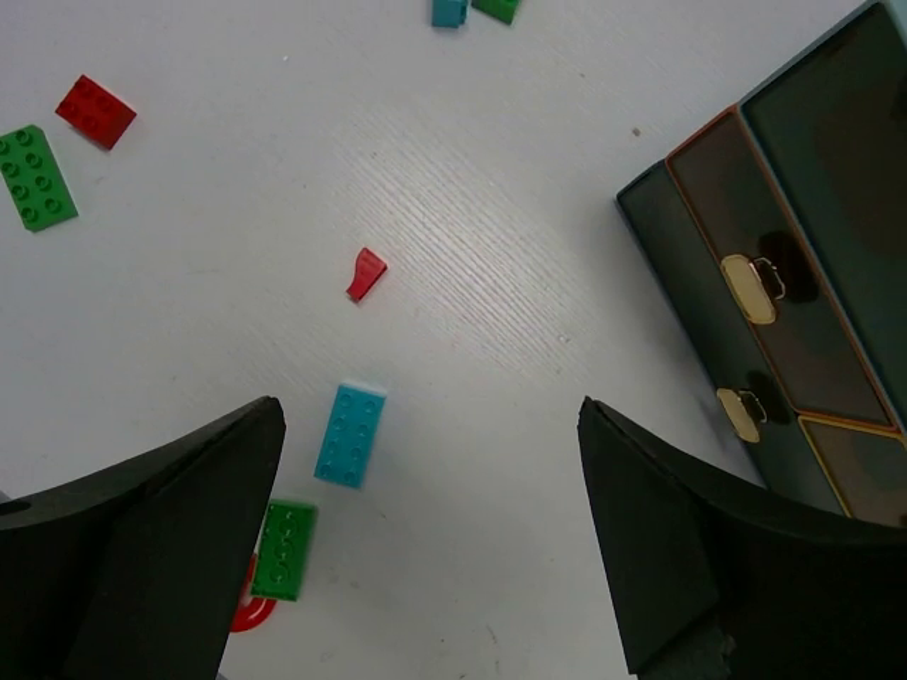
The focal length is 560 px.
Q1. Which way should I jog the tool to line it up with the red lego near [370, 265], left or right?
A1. Left.

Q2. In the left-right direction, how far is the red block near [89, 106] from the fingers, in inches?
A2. Left by 9.2 in.

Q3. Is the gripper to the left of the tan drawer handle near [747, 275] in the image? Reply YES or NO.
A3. YES.

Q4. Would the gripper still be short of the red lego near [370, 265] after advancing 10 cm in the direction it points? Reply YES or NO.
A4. YES.

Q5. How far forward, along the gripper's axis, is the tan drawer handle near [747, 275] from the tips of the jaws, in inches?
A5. 4.8 in.

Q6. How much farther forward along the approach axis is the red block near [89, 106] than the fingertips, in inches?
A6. 10.5 in.

